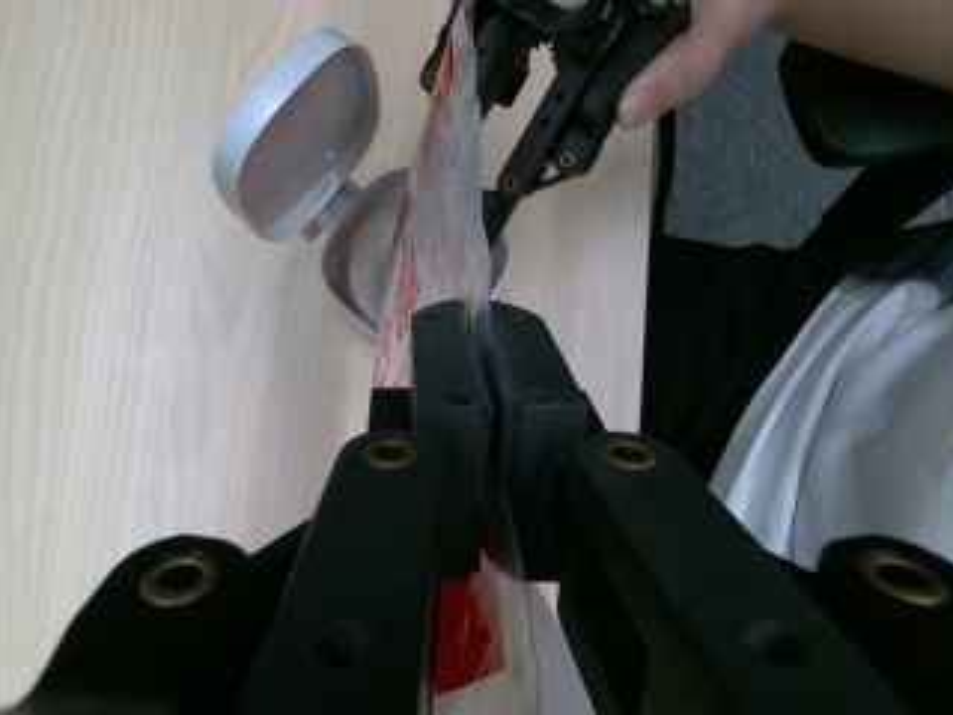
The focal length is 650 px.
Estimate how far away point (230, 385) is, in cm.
37.3
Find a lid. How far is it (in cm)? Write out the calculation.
Location: (296, 141)
Opposite edges: (235, 211), (368, 57)
Size in the image = √((368 − 235)² + (211 − 57)²) = 203 px
Physical size ≈ 7.1 cm
Depth = focal length × physical size ÷ size in the image = 650 × 7.1 ÷ 203 = 22.7 cm
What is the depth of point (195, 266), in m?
0.383
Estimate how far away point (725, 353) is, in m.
0.446
